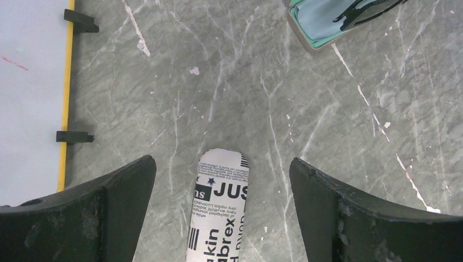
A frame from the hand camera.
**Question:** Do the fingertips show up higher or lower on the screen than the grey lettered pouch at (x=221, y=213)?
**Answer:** higher

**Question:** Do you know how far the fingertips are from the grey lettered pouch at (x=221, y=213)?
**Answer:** 13.4 cm

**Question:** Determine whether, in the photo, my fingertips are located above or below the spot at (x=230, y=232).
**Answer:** above

